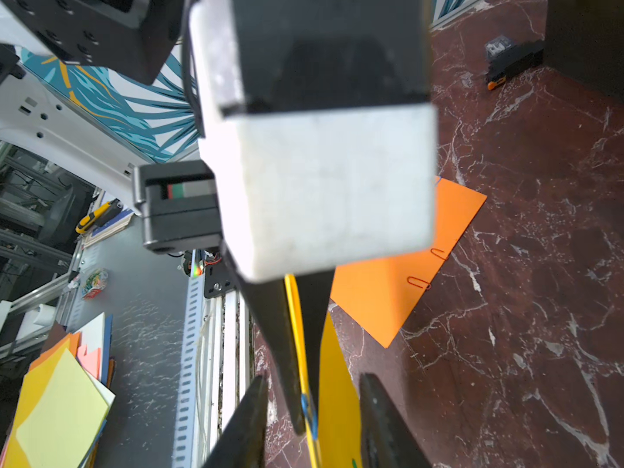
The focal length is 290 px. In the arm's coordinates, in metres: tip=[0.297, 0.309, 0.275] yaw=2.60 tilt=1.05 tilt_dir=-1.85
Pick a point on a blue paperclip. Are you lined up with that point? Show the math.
Blue paperclip: pixel (308, 409)
Spot straight below the gripper: (419, 401)
Offset right in the image ~ -0.014 m
Offset up in the image ~ -0.006 m
Image right, in the arm's axes = (cos(yaw), sin(yaw)) = (cos(2.60), sin(2.60)) = (-0.857, 0.516)
Image up, in the arm's axes = (-sin(yaw), cos(yaw)) = (-0.516, -0.857)
Move = offset right * image right + offset up * image up = -0.014 * (-0.857, 0.516) + (-0.006) * (-0.516, -0.857) = (0.015, -0.002) m
Goal = tip + move = (0.297, 0.309) + (0.015, -0.002) = (0.312, 0.307) m
Distance to move = sqrt(0.015**2 + (-0.002)**2) = 0.015 m
Lined up (within 0.02 m)? 0.015 < 0.02, so yes
